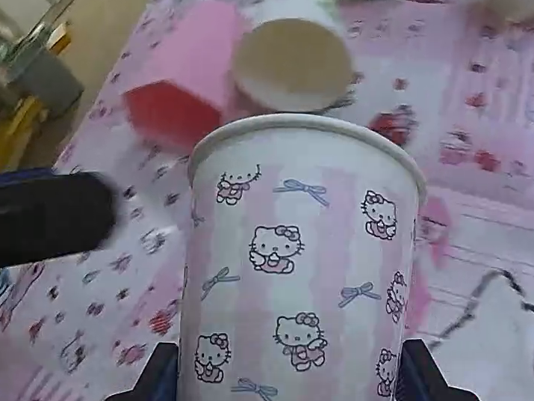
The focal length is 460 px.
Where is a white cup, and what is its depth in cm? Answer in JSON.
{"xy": [293, 62], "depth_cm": 25.5}
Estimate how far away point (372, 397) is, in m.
0.10
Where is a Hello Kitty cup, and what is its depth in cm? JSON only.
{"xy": [298, 271], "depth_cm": 10.0}
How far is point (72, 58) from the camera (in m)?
1.69
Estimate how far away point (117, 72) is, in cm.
40.7
